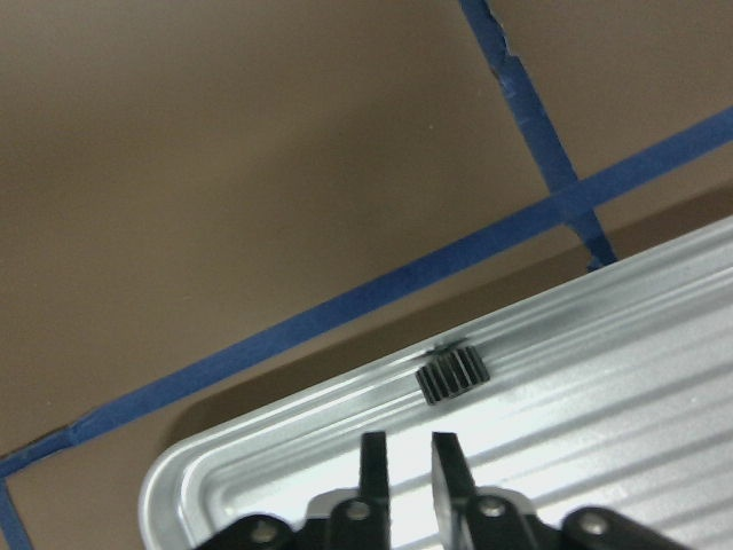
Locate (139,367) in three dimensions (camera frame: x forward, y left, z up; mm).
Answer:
(200, 86, -35)

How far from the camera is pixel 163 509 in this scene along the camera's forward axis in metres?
0.190

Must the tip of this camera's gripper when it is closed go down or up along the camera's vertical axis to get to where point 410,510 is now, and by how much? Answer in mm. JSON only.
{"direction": "down", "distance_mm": 24}

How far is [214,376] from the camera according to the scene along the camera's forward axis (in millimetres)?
196

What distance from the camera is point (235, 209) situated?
194 mm

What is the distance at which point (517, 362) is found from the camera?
0.179m

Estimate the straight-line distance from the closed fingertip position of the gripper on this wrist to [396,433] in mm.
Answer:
25

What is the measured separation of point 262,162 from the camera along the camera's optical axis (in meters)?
0.192

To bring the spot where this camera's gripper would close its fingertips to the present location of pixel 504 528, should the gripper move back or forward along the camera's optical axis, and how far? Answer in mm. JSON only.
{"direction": "back", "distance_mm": 54}

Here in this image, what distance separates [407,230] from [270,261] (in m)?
0.050

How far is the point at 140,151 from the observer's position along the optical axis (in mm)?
199

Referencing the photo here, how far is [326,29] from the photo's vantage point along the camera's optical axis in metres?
0.188

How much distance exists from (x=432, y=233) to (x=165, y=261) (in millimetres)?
99

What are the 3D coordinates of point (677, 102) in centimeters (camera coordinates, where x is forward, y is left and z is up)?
(17.2, -10.0, 5.6)

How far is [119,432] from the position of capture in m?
0.201

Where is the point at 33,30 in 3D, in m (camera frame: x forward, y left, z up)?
(0.205, 0.130, 0.095)

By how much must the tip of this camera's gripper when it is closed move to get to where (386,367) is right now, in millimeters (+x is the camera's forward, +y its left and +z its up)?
(15, 6, 27)

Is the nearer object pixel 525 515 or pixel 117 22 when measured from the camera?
pixel 525 515

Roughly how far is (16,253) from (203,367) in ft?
0.288

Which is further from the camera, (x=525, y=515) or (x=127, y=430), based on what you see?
(x=127, y=430)

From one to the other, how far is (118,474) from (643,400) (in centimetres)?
19.0

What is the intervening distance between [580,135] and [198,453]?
171 mm

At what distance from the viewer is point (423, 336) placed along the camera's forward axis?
184mm

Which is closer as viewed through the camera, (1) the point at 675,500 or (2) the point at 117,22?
(1) the point at 675,500

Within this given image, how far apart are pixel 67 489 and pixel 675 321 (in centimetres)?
22.8
